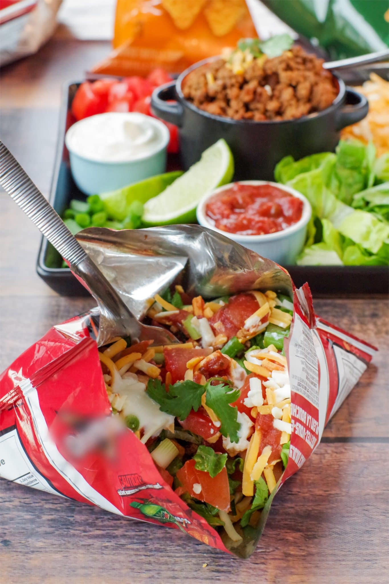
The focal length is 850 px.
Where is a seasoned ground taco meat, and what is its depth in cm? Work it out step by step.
Pixel: (263, 87)
Edge pixels: (182, 90), (336, 83)
Apparent span = √((336 − 182)² + (90 − 83)²) = 154 px
Real span ≈ 9.8 cm
Depth = focal length × real span ÷ apparent span = 850 × 9.8 ÷ 154 = 54.1 cm
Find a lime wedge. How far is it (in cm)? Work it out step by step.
Pixel: (191, 187)
Edge pixels: (147, 226), (230, 151)
Apparent span = √((230 − 147)² + (226 − 151)²) = 112 px
Real span ≈ 6.9 cm
Depth = focal length × real span ÷ apparent span = 850 × 6.9 ÷ 112 = 52.4 cm
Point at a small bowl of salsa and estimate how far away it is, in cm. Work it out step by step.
Pixel: (259, 218)
Edge pixels: (202, 200), (305, 232)
Apparent span = √((305 − 202)² + (232 − 200)²) = 108 px
Real span ≈ 6.3 cm
Depth = focal length × real span ÷ apparent span = 850 × 6.3 ÷ 108 = 49.6 cm
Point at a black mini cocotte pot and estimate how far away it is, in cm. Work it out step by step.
Pixel: (256, 134)
Edge pixels: (153, 111), (364, 117)
Apparent span = √((364 − 153)² + (117 − 111)²) = 211 px
Real span ≈ 13.5 cm
Depth = focal length × real span ÷ apparent span = 850 × 13.5 ÷ 211 = 54.4 cm
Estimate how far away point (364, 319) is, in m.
0.483
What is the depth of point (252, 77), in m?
0.537
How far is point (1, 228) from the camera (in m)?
0.552
